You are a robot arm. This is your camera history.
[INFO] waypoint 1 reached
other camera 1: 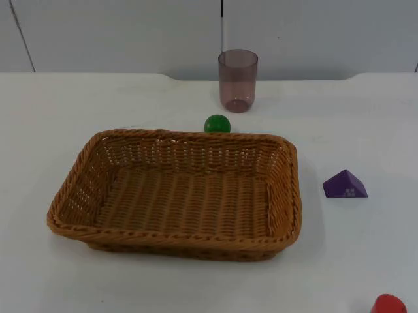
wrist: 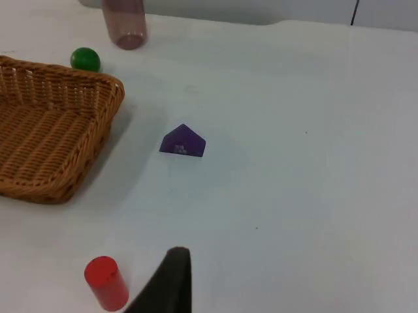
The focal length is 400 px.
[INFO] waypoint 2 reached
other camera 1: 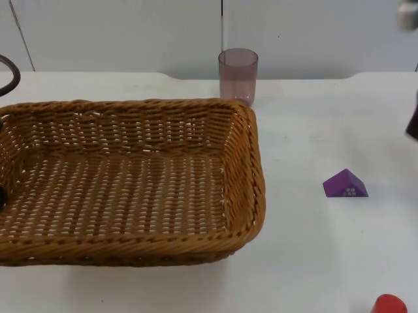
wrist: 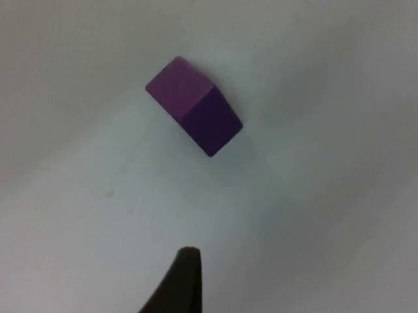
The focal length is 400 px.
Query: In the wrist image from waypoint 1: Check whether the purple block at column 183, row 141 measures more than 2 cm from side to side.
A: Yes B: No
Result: A
